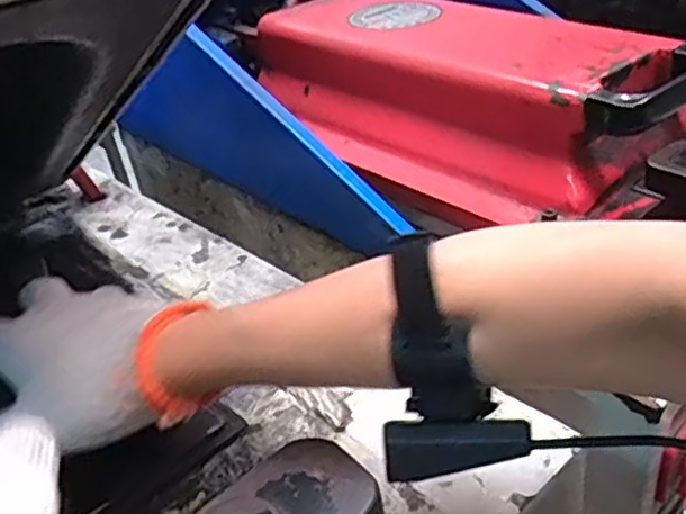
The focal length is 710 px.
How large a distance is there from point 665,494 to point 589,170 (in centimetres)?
25.2

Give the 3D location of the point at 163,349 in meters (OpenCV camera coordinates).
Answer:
(-0.083, 0.043, 0.346)

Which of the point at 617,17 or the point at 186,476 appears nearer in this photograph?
the point at 186,476

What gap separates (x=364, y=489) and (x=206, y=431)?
0.164 metres

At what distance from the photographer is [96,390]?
0.358 meters

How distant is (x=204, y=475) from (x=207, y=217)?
44.2 centimetres

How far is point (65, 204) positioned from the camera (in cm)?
77.9

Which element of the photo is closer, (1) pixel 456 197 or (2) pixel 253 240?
(1) pixel 456 197

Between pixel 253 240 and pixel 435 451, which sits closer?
pixel 435 451

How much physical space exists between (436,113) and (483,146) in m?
0.062

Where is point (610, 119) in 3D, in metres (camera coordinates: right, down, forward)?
(0.196, -0.101, 0.508)

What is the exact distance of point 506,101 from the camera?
55.7 centimetres

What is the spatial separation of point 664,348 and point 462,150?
0.361 m

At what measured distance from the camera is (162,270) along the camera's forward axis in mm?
647

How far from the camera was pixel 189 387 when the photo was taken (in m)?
0.351

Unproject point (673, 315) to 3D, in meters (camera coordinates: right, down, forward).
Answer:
(0.129, 0.023, 0.267)

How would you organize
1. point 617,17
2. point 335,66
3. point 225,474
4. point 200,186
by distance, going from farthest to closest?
1. point 617,17
2. point 200,186
3. point 335,66
4. point 225,474

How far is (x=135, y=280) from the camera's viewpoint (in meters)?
0.641

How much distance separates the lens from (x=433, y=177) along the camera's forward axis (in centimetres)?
62.2

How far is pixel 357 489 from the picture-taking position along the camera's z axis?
332mm

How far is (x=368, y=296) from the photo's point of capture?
12.48 inches

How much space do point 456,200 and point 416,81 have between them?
12.6cm

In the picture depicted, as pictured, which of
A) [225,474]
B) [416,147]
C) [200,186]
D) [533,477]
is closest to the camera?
[533,477]
